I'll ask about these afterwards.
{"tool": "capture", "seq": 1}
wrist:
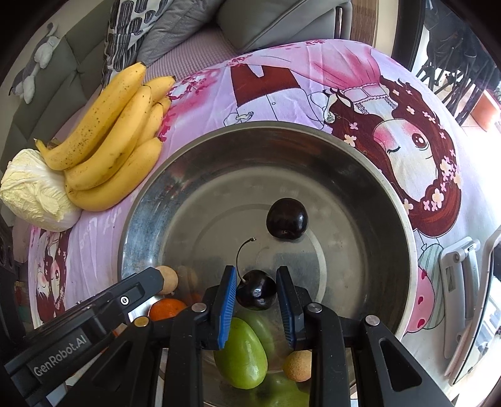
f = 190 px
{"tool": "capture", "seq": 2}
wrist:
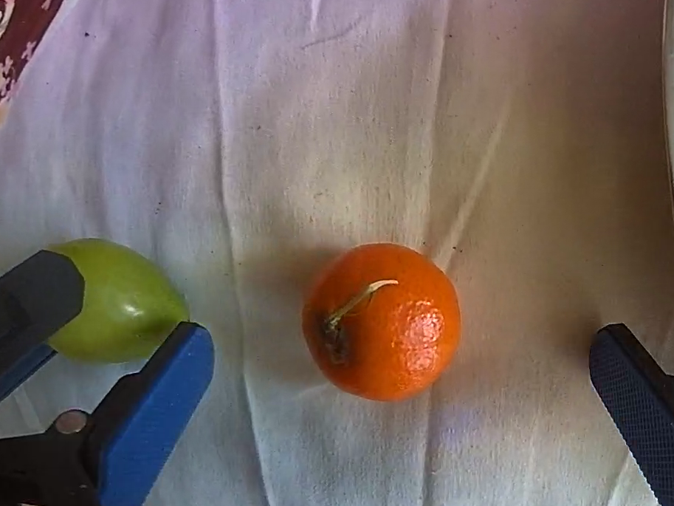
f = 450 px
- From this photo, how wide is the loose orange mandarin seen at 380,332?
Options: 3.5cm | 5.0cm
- 3.5cm
